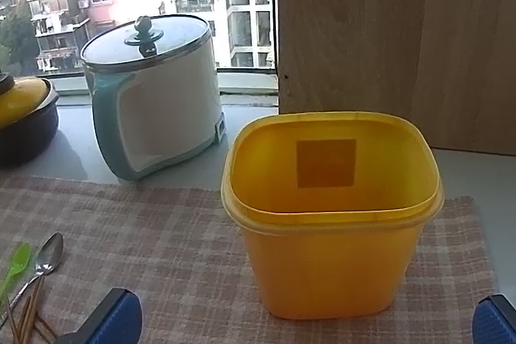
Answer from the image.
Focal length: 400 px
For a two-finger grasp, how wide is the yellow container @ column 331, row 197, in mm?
127
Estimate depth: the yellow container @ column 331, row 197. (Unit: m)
0.362
